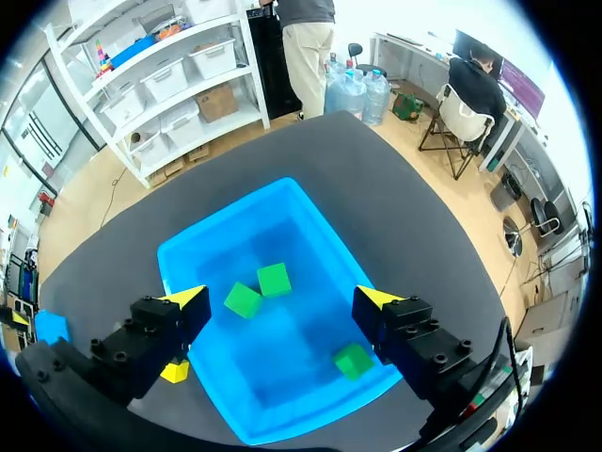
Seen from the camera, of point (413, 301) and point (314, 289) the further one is point (314, 289).
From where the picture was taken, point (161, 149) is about 113.6 centimeters away.
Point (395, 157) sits 30.0 centimeters from the camera.
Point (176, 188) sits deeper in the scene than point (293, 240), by 7.4 centimeters.
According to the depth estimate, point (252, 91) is 137.6 centimeters from the camera.
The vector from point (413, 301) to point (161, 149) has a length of 153.4 centimeters.
